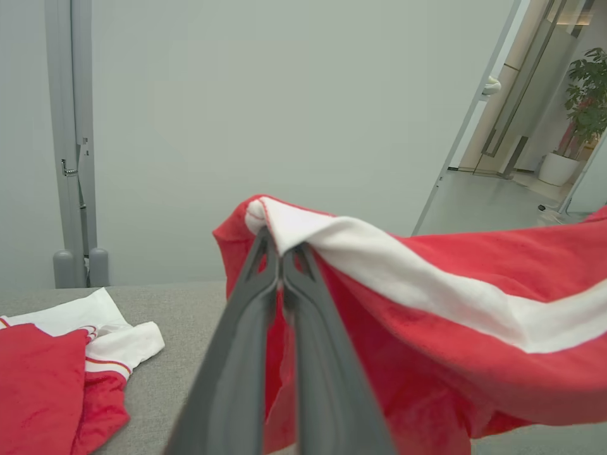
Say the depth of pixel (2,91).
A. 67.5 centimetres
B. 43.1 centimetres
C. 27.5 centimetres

B

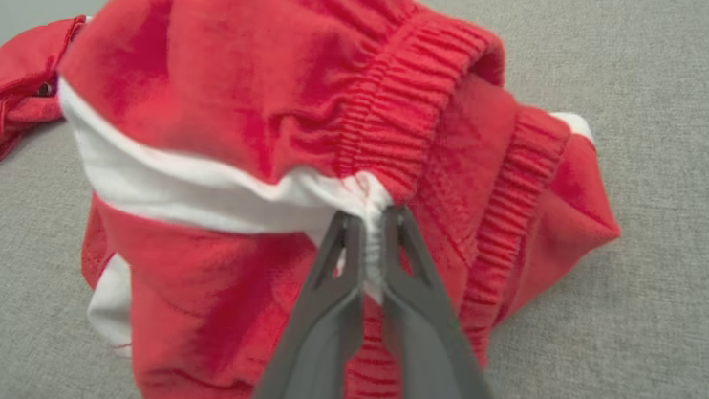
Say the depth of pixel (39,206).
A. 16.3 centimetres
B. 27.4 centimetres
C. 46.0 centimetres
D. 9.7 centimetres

B

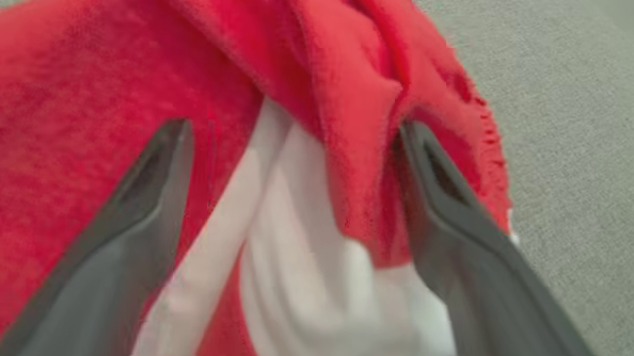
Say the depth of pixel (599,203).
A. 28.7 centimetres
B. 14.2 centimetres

A

